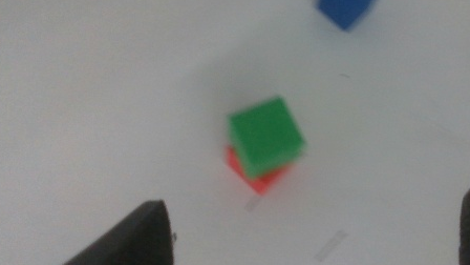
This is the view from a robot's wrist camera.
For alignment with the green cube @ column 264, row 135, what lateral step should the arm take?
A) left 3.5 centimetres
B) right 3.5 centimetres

A) left 3.5 centimetres

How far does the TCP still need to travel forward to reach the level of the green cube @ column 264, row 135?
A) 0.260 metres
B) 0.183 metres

A) 0.260 metres

